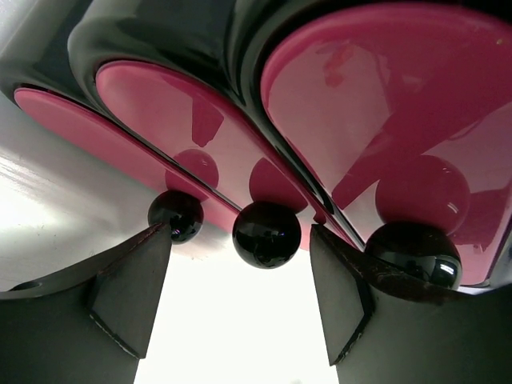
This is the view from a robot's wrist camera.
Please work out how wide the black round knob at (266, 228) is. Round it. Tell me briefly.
1 inch
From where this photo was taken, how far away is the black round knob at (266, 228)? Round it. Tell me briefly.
It's 5 inches away.
